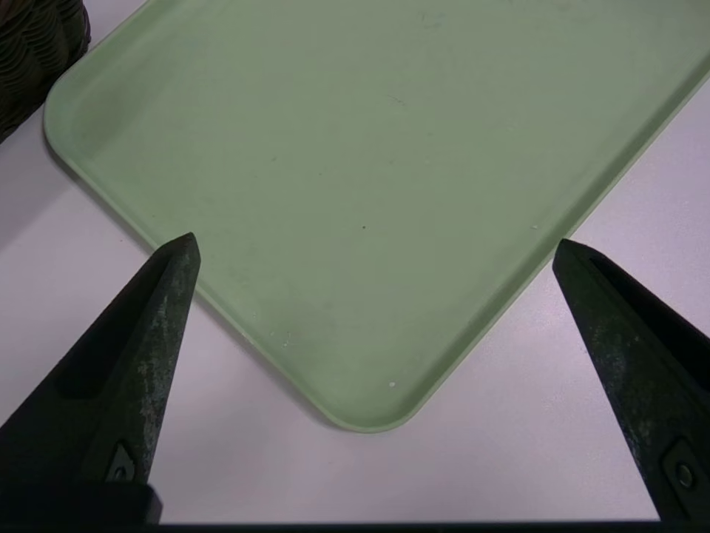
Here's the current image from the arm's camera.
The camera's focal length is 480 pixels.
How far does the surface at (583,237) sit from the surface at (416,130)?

4.5 in.

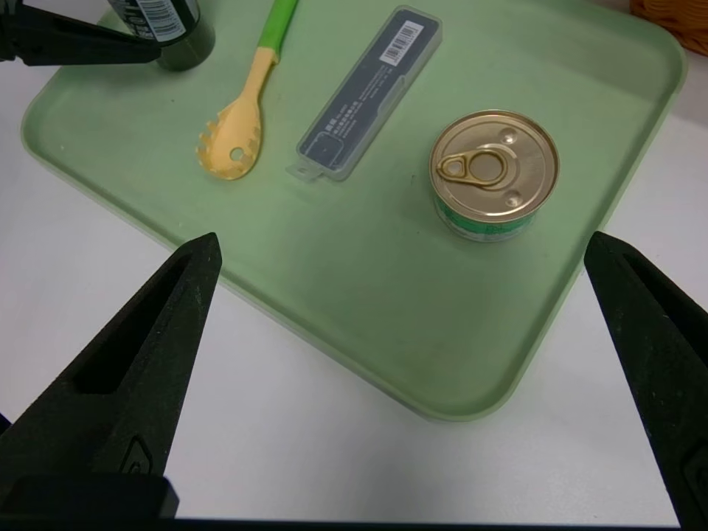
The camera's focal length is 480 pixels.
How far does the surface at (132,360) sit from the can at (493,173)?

8.3 in.

